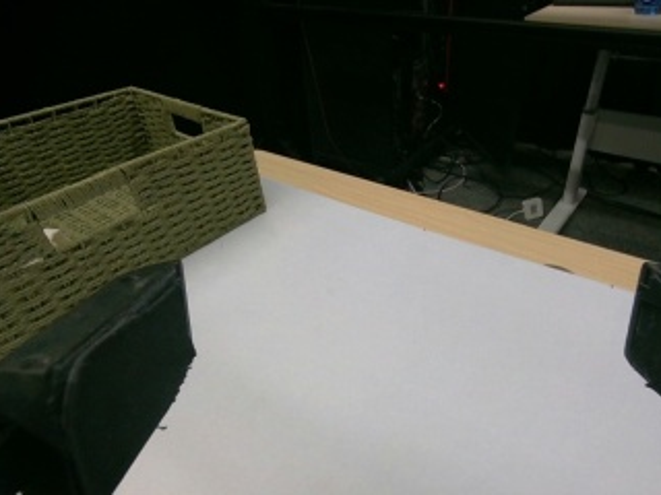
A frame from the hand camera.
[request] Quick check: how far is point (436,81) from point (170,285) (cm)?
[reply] ~217.5 centimetres
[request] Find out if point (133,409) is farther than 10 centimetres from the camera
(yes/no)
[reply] no
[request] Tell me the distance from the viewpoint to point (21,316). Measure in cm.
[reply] The camera is 40.1 centimetres from point (21,316).
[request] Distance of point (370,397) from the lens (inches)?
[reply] About 13.1 inches from the camera.
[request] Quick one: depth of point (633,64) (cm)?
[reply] It's about 160.3 centimetres away.
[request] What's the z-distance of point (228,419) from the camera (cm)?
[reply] Looks like 33.1 centimetres.
